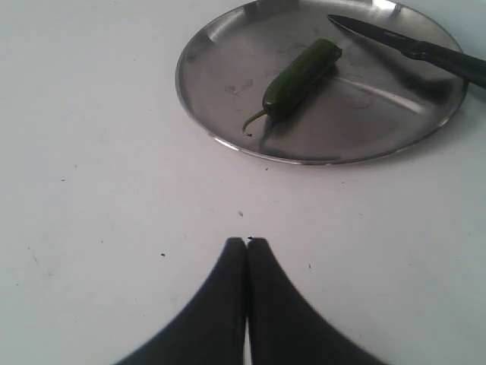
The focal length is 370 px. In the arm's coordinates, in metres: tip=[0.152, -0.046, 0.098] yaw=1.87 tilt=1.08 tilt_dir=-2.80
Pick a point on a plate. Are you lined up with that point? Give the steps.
Plate: pixel (220, 76)
Going straight down, the gripper lands at: (259, 359)
Error right in the image ≈ -0.032 m
Error up in the image ≈ 0.260 m
Image right, in the arm's axes = (cos(yaw), sin(yaw)) = (cos(1.87), sin(1.87)) = (-0.295, 0.956)
Image up, in the arm's axes = (-sin(yaw), cos(yaw)) = (-0.956, -0.295)
Move = error right × image right + error up × image up = -0.032 × (-0.295, 0.956) + 0.260 × (-0.956, -0.295) = (-0.239, -0.107) m
Goal = tip + move = (0.152, -0.046) + (-0.239, -0.107) = (-0.087, -0.153) m
Distance to move = √((-0.239)² + (-0.107)²) = 0.262 m
Lined up (within 0.02 m)? 0.262 ≥ 0.02, so no
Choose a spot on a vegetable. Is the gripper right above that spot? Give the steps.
Vegetable: pixel (298, 76)
Going straight down, the gripper lands at: (259, 359)
Error right in the image ≈ 0.041 m
Error up in the image ≈ 0.221 m
Image right, in the arm's axes = (cos(yaw), sin(yaw)) = (cos(1.87), sin(1.87)) = (-0.295, 0.956)
Image up, in the arm's axes = (-sin(yaw), cos(yaw)) = (-0.956, -0.295)
Move = error right × image right + error up × image up = 0.041 × (-0.295, 0.956) + 0.221 × (-0.956, -0.295) = (-0.223, -0.026) m
Goal = tip + move = (0.152, -0.046) + (-0.223, -0.026) = (-0.071, -0.072) m
Distance to move = √((-0.223)² + (-0.026)²) = 0.225 m
Lined up (within 0.02 m)? 0.225 ≥ 0.02, so no
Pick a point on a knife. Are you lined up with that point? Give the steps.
Knife: pixel (410, 46)
Going straight down, the gripper lands at: (259, 359)
Error right in the image ≈ 0.146 m
Error up in the image ≈ 0.255 m
Image right, in the arm's axes = (cos(yaw), sin(yaw)) = (cos(1.87), sin(1.87)) = (-0.295, 0.956)
Image up, in the arm's axes = (-sin(yaw), cos(yaw)) = (-0.956, -0.295)
Move = error right × image right + error up × image up = 0.146 × (-0.295, 0.956) + 0.255 × (-0.956, -0.295) = (-0.287, 0.064) m
Goal = tip + move = (0.152, -0.046) + (-0.287, 0.064) = (-0.135, 0.018) m
Distance to move = √((-0.287)² + 0.064²) = 0.294 m
Lined up (within 0.02 m)? 0.294 ≥ 0.02, so no
